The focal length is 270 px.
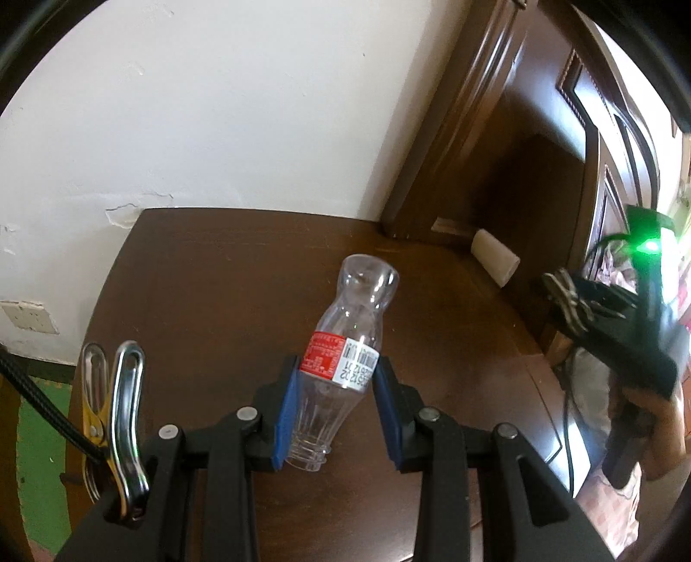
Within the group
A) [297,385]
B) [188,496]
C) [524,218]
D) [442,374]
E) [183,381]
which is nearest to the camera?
[188,496]

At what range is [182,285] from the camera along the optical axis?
0.179 m

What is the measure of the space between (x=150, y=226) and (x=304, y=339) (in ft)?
0.633

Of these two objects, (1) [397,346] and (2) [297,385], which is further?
(1) [397,346]

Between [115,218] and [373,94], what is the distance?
1.046 feet

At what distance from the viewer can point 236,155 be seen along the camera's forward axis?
22.7 cm

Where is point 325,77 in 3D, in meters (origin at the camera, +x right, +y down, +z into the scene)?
(-0.009, -0.204, 0.187)

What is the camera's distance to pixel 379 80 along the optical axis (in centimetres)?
19.8

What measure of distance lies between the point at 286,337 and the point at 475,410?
15.7 cm

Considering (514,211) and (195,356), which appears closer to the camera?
(195,356)

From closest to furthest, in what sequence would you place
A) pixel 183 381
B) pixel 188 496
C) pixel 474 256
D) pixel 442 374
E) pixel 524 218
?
pixel 188 496 < pixel 183 381 < pixel 442 374 < pixel 524 218 < pixel 474 256

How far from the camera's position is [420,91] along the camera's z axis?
21.1cm

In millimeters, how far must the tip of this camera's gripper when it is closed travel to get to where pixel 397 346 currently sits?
85

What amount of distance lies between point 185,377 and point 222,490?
0.356 ft

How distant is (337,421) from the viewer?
10.0cm

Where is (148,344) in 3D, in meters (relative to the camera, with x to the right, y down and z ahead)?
(-0.121, 0.033, 0.138)

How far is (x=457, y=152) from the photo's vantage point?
0.784 ft

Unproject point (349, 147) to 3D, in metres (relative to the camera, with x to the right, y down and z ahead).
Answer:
(0.015, -0.156, 0.251)

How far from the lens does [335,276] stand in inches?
9.27

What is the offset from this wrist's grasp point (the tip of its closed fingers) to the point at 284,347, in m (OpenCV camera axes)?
(-0.034, 0.001, 0.041)

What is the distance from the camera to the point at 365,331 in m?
0.105

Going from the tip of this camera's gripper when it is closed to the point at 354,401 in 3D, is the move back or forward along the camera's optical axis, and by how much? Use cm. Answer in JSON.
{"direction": "back", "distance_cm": 3.0}

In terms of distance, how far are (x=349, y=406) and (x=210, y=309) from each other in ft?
0.406

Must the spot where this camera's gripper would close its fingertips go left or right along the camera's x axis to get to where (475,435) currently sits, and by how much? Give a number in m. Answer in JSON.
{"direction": "right", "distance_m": 0.045}

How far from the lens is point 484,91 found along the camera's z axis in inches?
7.05

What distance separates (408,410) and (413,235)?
27.6cm

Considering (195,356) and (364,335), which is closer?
(364,335)
